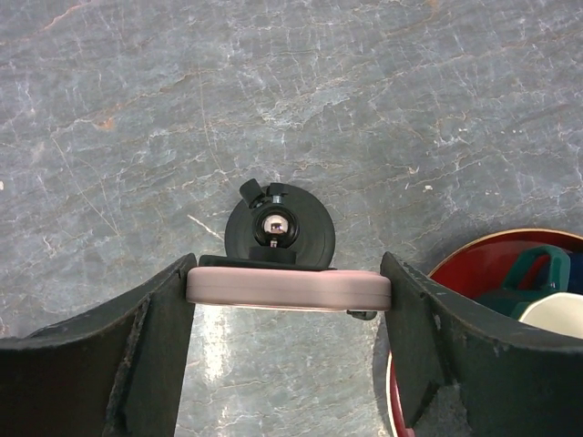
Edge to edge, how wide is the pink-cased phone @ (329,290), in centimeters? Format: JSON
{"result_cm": 1.3}
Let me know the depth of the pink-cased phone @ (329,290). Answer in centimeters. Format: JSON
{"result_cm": 12.5}
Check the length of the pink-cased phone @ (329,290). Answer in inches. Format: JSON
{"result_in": 2.9}
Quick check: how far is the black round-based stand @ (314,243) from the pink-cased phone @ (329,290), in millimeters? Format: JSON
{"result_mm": 232}
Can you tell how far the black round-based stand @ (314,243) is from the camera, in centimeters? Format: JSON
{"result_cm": 35.8}
